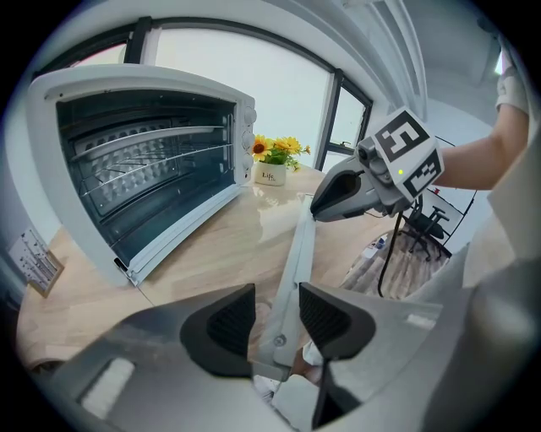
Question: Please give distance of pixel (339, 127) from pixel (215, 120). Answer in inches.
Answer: 63.4 in.

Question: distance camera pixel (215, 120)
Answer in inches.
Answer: 10.4 in.

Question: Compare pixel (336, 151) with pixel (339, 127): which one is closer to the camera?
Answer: Pixel (339, 127).

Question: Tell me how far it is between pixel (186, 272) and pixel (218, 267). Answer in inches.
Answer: 2.0 in.

